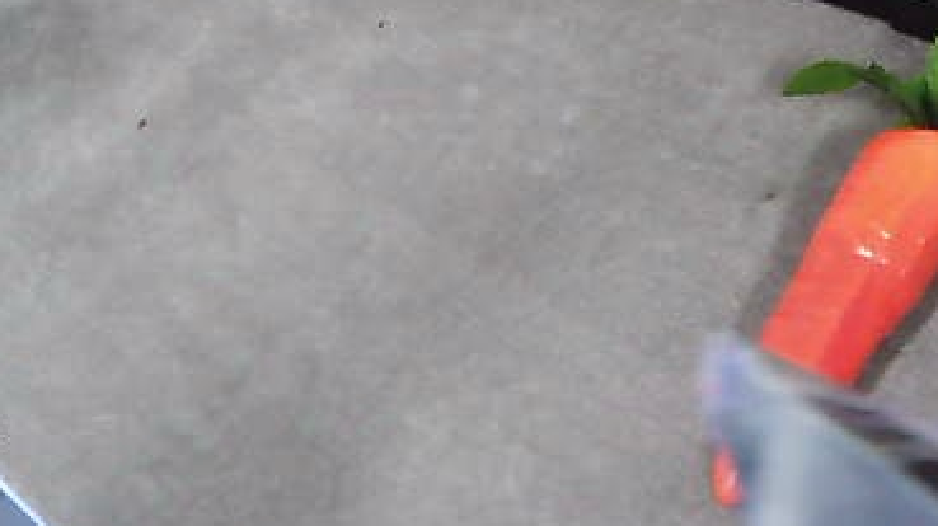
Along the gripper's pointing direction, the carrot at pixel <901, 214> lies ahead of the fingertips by 22 cm.
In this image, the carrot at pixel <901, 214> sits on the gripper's right.
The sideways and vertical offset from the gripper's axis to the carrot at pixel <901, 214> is 18 cm right and 8 cm down.
